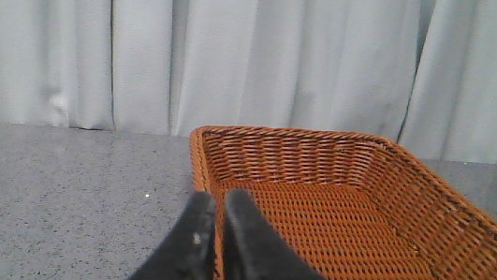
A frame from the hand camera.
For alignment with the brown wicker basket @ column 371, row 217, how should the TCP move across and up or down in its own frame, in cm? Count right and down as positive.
[16.0, 19.3]
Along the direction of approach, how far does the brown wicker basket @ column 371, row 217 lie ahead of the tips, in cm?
30.7
